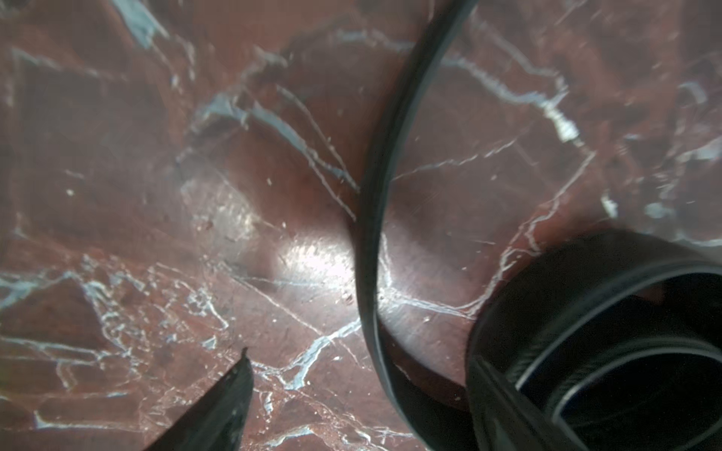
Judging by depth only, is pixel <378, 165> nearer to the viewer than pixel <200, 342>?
yes
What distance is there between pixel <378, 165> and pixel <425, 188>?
24 mm
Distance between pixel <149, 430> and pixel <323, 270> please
139 mm
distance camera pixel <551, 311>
112 mm
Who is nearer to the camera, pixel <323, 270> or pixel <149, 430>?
pixel <323, 270>
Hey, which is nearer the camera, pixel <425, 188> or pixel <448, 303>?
pixel <425, 188>
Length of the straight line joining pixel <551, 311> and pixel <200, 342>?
166 mm
